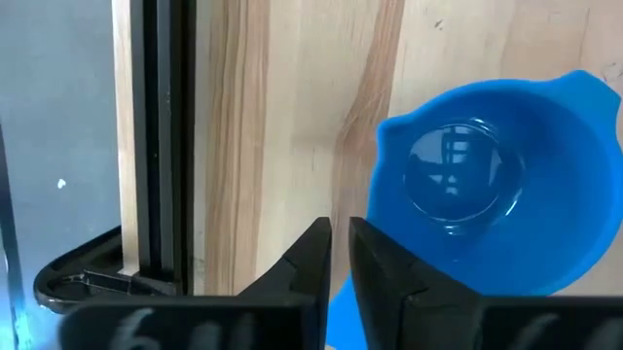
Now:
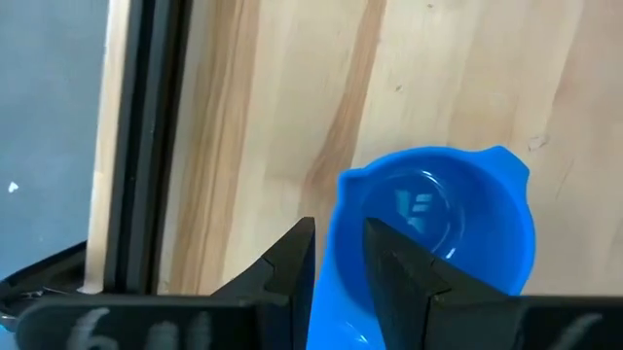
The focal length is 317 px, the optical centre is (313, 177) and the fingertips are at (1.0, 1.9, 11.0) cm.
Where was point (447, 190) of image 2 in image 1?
[505, 132]
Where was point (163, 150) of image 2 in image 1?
[182, 123]
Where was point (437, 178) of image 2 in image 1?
[492, 119]
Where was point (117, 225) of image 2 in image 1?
[145, 206]
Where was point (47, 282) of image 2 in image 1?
[87, 266]
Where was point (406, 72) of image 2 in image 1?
[445, 4]
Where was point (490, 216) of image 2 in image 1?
[562, 159]
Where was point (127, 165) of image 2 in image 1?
[147, 141]
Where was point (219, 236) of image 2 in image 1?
[250, 211]
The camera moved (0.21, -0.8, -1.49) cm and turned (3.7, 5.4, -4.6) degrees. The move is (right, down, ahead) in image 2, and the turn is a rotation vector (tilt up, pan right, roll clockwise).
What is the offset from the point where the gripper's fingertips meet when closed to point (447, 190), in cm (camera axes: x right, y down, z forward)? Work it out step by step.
Match in image 1: (505, 132)
Lens distortion: small, but the parallax is too slight for a reliable depth
Estimated depth ≈ 14.3 cm
Right of the camera = (x - centre x) × depth / focal length = (447 - 313) × 14.3 / 317 = 6.0 cm
Down from the camera = (y - centre y) × depth / focal length = (190 - 177) × 14.3 / 317 = 0.6 cm
From the fingertips = (right, down, depth) - fingertips = (6.0, 0.6, 14.3) - (1.0, 1.9, 11.0) = (5.0, -1.3, 3.3) cm
Between the fingers? no
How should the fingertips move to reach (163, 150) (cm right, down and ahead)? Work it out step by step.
Match in image 1: (182, 123)
Lens distortion: small
Without the rotation = (182, 123) rotated by (-3.7, -5.4, 4.6) degrees = (151, 130)
Shift in y = 130 - 150 = -20 px
Pixels from centre = 130 - 177 = -47 px
Depth = (focal length × move down - pixels from centre × move ahead) / shift = (317 × (-0.8) - (-47) × (-1.49)) / (-20) = (-253.6 - 70.03) / (-20) = -323.63 / (-20) = 16.2 cm
Right of the camera = (x - centre x) × depth / focal length = (163 - 313) × 16.2 / 317 = -7.7 cm
Down from the camera = (y - centre y) × depth / focal length = (150 - 177) × 16.2 / 317 = -1.4 cm
From the fingertips = (right, down, depth) - fingertips = (-7.7, -1.4, 16.2) - (1.0, 1.9, 11.0) = (-8.7, -3.3, 5.2) cm
Between the fingers? no
